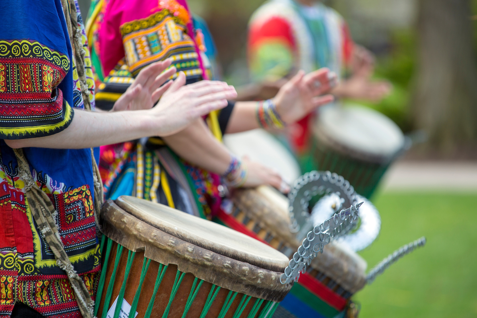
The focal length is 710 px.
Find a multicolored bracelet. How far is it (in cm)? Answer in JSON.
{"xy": [235, 173], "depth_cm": 152.2}
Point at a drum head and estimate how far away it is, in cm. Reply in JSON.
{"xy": [204, 234], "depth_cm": 124.5}
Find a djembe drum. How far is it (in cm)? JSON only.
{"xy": [356, 145], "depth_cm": 237.4}
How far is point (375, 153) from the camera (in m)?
2.369
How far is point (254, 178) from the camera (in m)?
1.563
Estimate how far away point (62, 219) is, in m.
1.189
